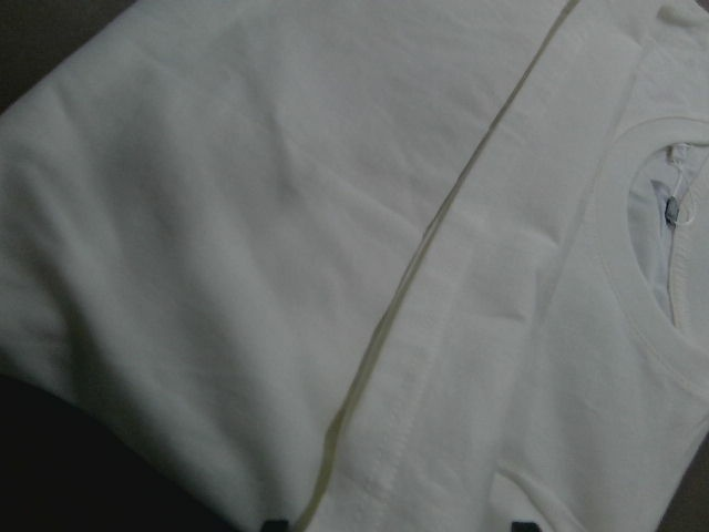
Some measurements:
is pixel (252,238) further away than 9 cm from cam Yep.
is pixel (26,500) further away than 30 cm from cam Nope.
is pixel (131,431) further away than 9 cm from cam Yep.
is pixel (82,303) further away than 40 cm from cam Nope.
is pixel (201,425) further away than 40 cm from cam Nope.
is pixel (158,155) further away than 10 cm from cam Yep.
